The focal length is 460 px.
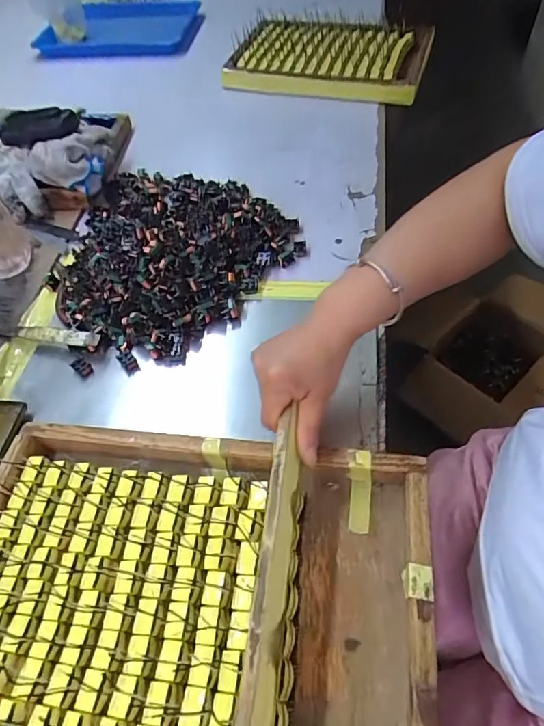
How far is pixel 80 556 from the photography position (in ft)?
1.17

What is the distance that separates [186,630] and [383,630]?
0.458ft

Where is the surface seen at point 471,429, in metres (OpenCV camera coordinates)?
(0.464, 0.155, 1.065)

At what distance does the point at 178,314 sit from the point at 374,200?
31.9cm

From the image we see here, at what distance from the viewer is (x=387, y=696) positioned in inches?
11.92

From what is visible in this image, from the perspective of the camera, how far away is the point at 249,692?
26.2cm

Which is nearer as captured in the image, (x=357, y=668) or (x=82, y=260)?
(x=357, y=668)

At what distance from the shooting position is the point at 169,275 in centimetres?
51.5

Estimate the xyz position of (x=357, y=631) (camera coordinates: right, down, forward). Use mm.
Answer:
(61, 192, 328)

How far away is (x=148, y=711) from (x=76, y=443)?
0.22 meters

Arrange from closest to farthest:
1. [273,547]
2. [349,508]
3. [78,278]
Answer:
[273,547]
[349,508]
[78,278]

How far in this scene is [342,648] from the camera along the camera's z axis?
0.32 meters

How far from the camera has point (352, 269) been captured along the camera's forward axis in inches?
15.38

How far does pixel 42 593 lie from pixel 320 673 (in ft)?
0.69

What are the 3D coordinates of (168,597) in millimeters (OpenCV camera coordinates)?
(-76, 171, 335)

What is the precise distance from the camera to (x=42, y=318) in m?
0.53

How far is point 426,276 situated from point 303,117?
0.58m

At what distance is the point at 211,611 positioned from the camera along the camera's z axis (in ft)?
1.07

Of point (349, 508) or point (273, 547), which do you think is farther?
point (349, 508)

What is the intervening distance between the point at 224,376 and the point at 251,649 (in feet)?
1.02

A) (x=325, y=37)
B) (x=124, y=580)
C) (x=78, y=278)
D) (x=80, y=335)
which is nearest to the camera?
(x=124, y=580)

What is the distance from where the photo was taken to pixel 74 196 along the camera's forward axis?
64.3cm
